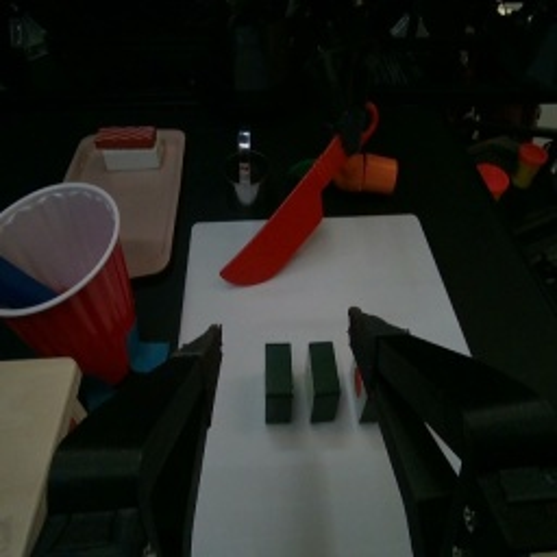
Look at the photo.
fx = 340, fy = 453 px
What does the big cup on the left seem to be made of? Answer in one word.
Plastic
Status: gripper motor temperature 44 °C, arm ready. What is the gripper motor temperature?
The gripper motor temperature is 44 °C.
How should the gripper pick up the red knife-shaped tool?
Grip it firmly by the handle and lift it slowly so it doesn't knock the things near it.
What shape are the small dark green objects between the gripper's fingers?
They are small rectangular blocks.
The surface at (455,244) vs the surface at (244,525): is the first one nearer the camera?
Nope.
Depth to the red cup at pixel (66,273), please.
295 millimetres.
